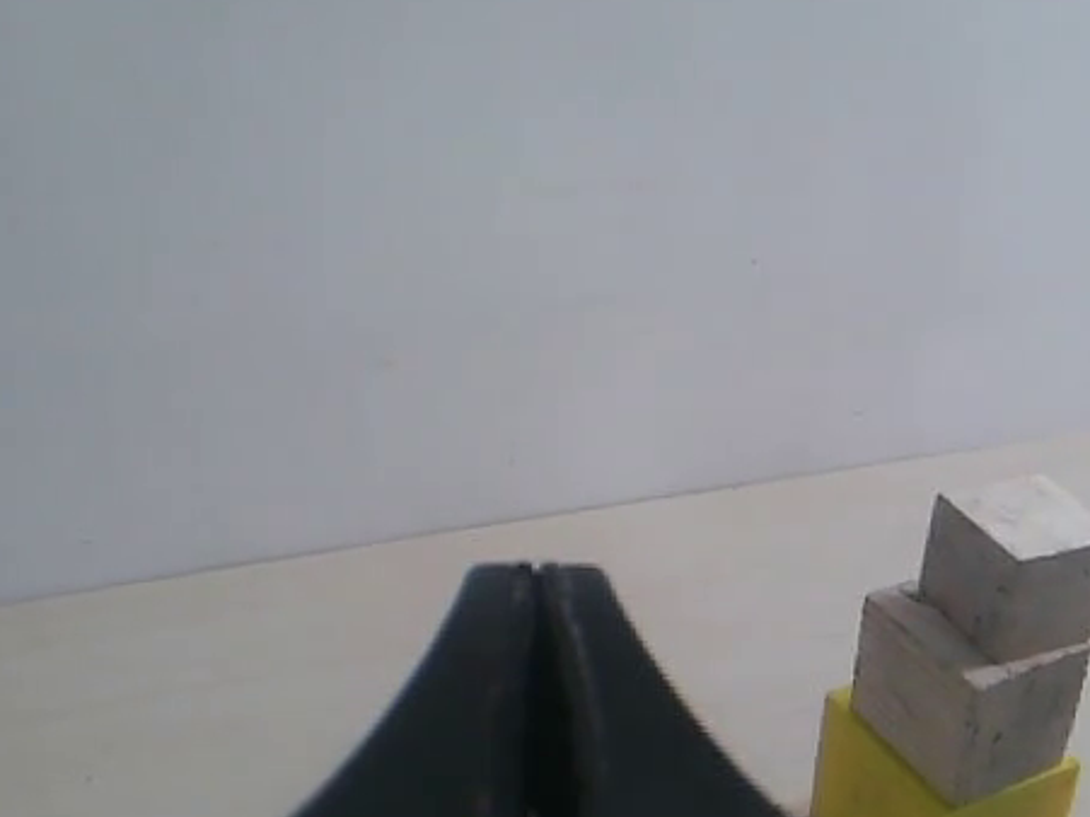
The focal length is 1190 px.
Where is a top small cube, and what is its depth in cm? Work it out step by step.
Location: (1018, 564)
Edge pixels: (1001, 661), (1035, 478)
Apparent span = √((1035 - 1001)² + (661 - 478)²) = 186 px
Actual span ≈ 6.1 cm
Distance from the camera = focal length · actual span / apparent span = 1190 · 6.1 / 186 = 39.0 cm
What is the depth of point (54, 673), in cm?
63.1
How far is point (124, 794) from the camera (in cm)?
55.9
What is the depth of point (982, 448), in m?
0.860
